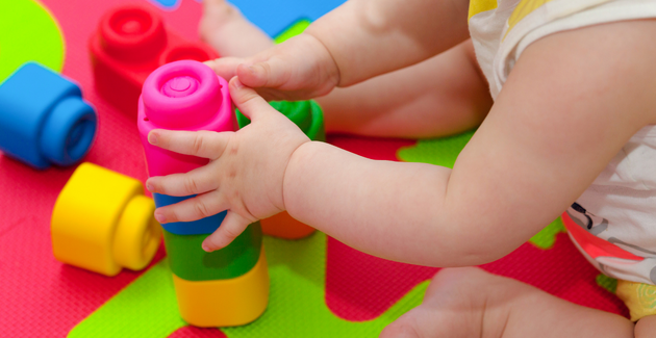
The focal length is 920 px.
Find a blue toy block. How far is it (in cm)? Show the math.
Position in the image: (188, 226)
Edges: (155, 205), (216, 229)
Span in pixels = √((216 - 155)² + (229 - 205)²) = 66 px
Real span ≈ 3.4 cm
Depth = focal length · real span / span in pixels = 920 · 3.4 / 66 = 47.4 cm
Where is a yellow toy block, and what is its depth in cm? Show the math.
Position in the image: (104, 222)
Edges: (64, 187), (149, 261)
Span in pixels = √((149 - 64)² + (261 - 187)²) = 113 px
Real span ≈ 6.4 cm
Depth = focal length · real span / span in pixels = 920 · 6.4 / 113 = 52.1 cm
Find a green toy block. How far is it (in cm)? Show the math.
Position in the image: (213, 260)
Edges: (170, 259), (260, 250)
Span in pixels = √((260 - 170)² + (259 - 250)²) = 90 px
Real span ≈ 4.9 cm
Depth = focal length · real span / span in pixels = 920 · 4.9 / 90 = 50.1 cm
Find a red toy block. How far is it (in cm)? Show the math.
Position in the image: (135, 53)
Edges: (94, 72), (203, 44)
Span in pixels = √((203 - 94)² + (72 - 44)²) = 113 px
Real span ≈ 7.2 cm
Depth = focal length · real span / span in pixels = 920 · 7.2 / 113 = 58.6 cm
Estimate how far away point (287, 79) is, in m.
0.50
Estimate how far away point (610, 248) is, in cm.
51.1
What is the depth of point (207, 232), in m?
0.48
